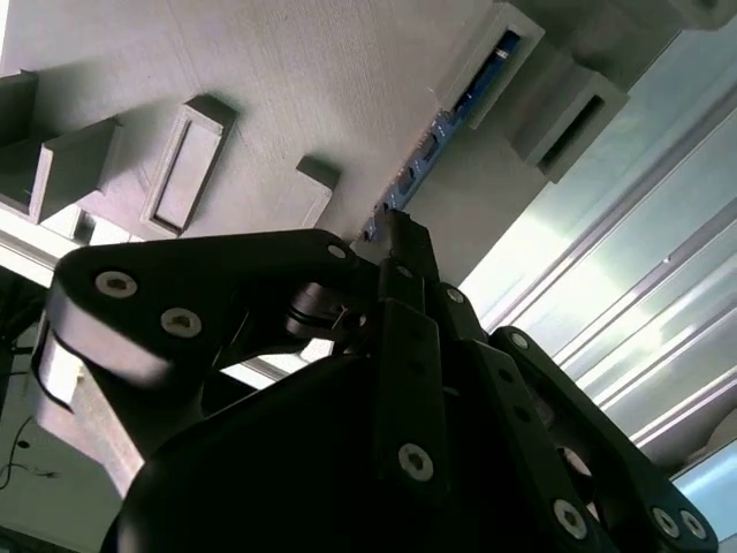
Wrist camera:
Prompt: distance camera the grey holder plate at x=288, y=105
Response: About 6.9 in.

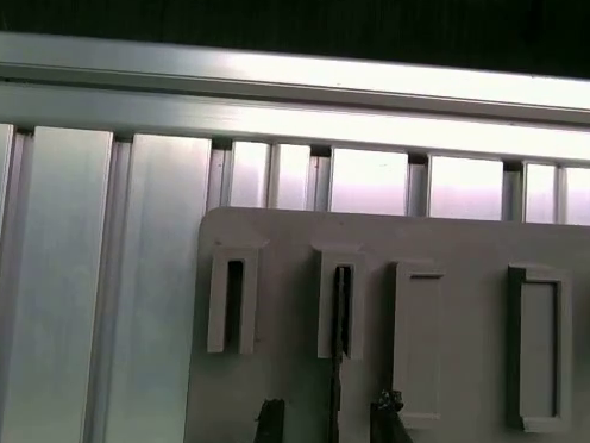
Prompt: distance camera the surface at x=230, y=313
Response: About 6.3 in.

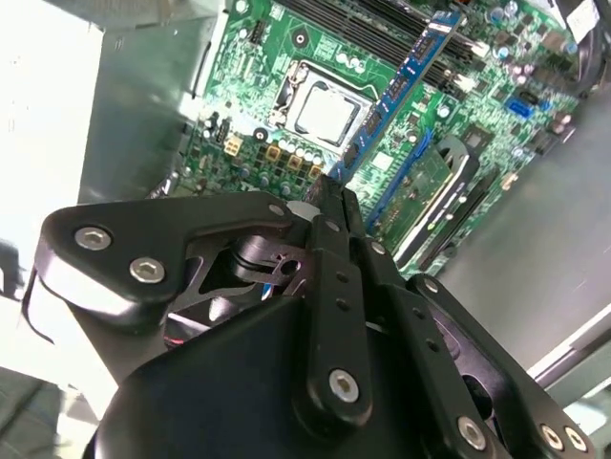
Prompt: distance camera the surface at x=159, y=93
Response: About 8.5 in.

